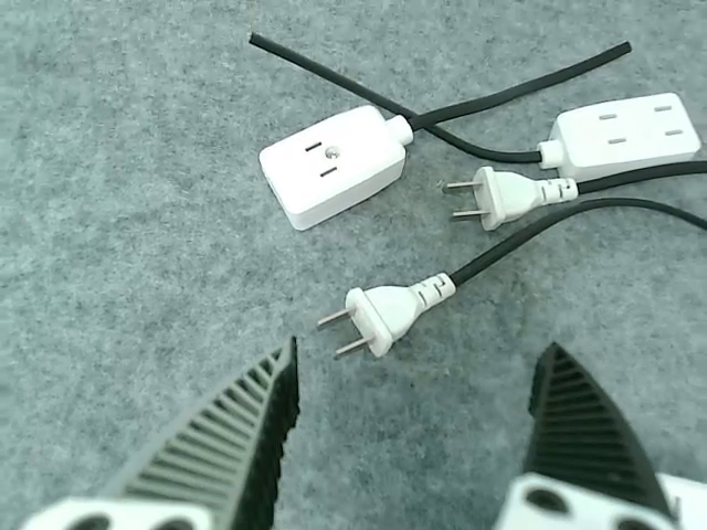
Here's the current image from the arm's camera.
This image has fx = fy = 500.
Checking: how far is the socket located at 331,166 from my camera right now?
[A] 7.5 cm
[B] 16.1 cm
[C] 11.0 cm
B
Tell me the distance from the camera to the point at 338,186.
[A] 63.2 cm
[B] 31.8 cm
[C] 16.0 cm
C
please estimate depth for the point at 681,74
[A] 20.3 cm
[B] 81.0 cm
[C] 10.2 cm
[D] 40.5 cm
A
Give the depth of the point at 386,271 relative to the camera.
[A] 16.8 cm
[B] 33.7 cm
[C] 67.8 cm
A
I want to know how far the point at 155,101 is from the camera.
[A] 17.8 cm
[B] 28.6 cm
A
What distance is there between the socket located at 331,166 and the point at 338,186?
0.7 cm
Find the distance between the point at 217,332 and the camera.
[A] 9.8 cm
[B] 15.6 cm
B
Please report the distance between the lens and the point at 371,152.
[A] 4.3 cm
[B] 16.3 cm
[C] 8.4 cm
B
